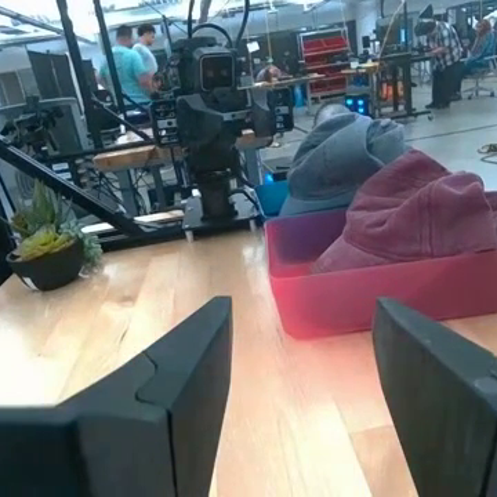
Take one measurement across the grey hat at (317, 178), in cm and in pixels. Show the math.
True span ≈ 17.2 cm
Edge pixels: (280, 214), (380, 120)
Span in pixels = sqrt((380 - 280)^2 + (214 - 120)^2) = 137 px
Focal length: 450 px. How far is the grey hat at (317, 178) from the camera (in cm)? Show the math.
Distance = focal length * true span / span in pixels = 450 * 17.2 / 137 = 56.5 cm
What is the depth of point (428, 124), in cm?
477.8
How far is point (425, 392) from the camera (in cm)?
8.0
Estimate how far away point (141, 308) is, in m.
0.539
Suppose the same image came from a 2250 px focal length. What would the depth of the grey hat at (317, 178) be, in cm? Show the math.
Distance = focal length * true span / span in pixels = 2250 * 17.2 / 137 = 282.5 cm
